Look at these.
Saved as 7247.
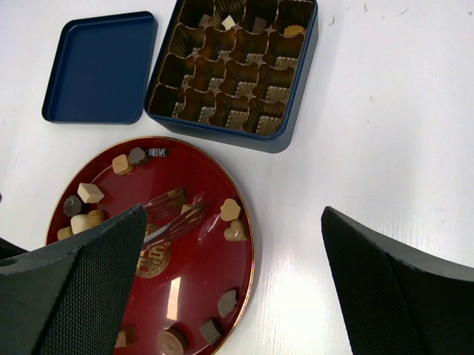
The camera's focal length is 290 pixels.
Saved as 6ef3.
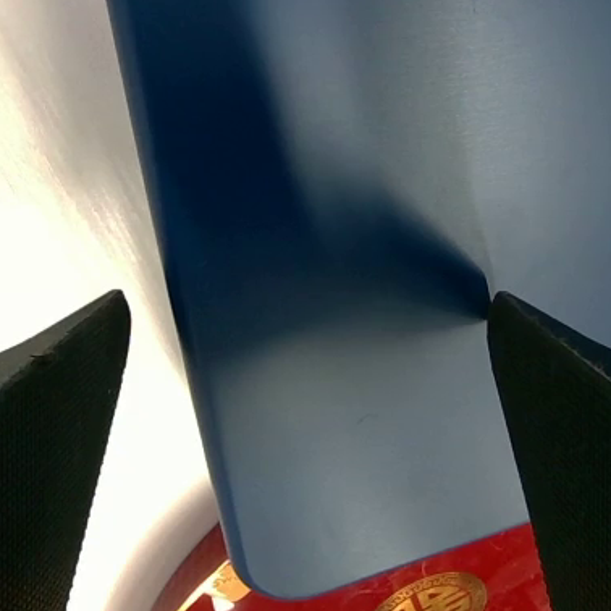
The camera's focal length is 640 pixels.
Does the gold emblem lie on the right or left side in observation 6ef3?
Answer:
right
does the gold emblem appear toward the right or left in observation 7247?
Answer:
left
